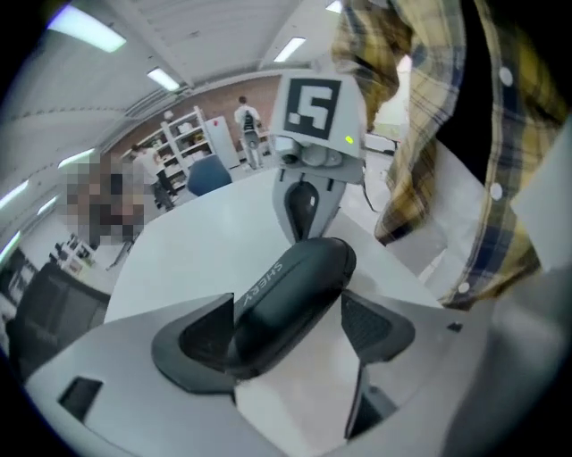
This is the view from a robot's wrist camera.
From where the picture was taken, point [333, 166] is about 0.13 m away.
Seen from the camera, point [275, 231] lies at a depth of 0.25 m.
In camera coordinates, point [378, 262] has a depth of 0.17 m.
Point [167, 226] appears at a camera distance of 0.36 m.
